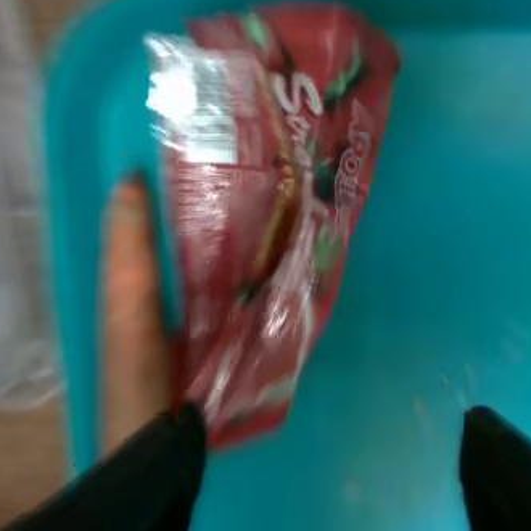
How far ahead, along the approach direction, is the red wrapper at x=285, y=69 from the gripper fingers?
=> 59 mm.
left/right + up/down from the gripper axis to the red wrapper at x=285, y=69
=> Left: 11 mm, up: 54 mm.
